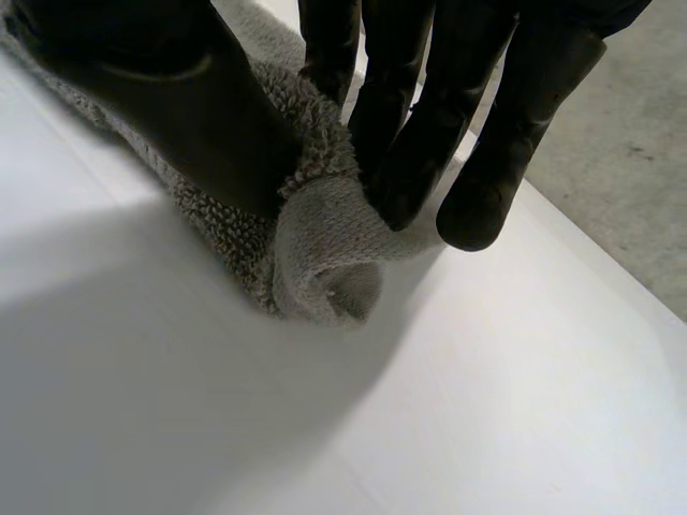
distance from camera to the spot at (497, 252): 399 mm.
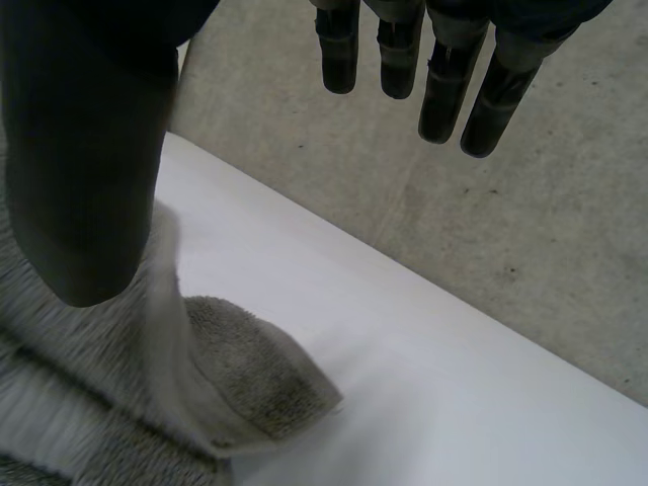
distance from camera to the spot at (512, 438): 379 mm.
